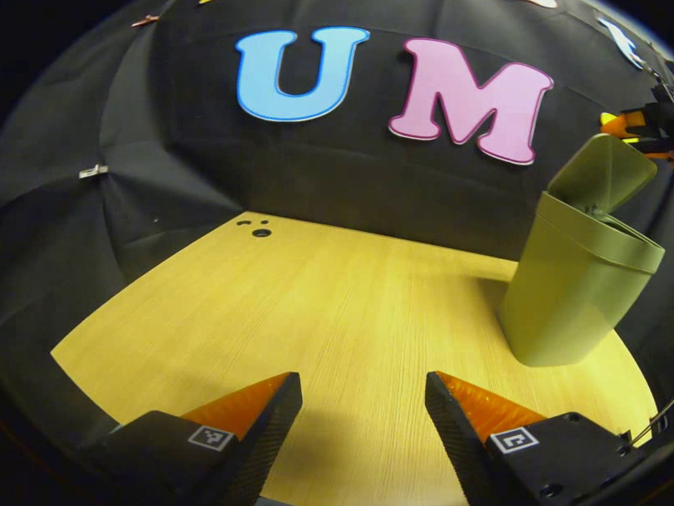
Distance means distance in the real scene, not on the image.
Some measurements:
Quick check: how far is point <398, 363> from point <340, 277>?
10.1 inches.
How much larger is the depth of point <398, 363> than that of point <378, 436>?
4.6 inches.
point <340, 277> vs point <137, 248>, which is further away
Point <137, 248>.
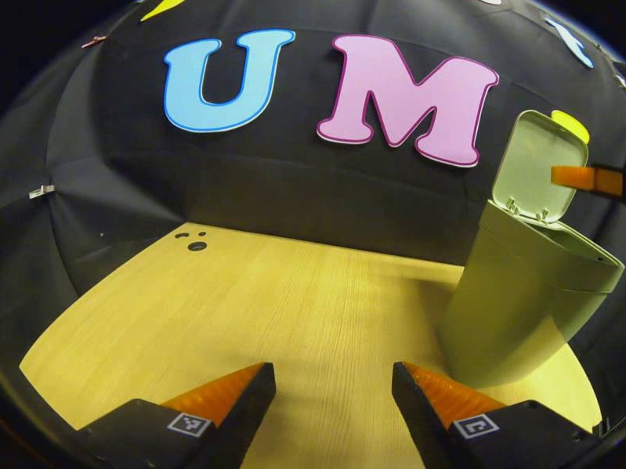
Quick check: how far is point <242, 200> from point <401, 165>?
15.9 inches.
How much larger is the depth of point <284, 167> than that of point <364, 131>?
3.2 inches.
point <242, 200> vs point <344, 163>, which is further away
Point <242, 200>.
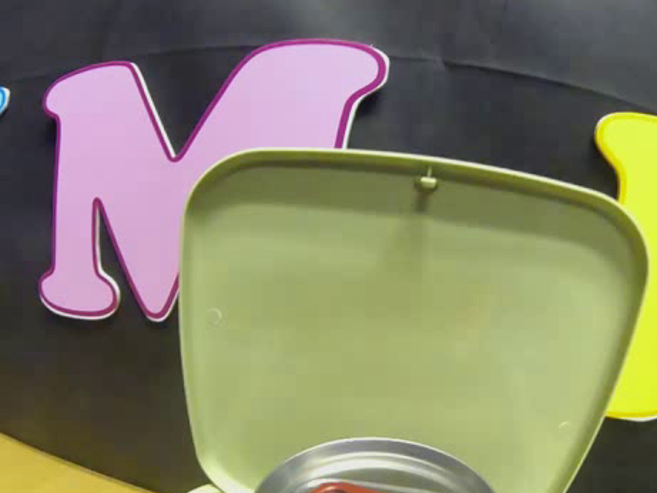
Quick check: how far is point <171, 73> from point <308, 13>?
5.3 inches.
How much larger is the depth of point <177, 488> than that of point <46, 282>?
2.8 inches.
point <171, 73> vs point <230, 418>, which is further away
Point <171, 73>.
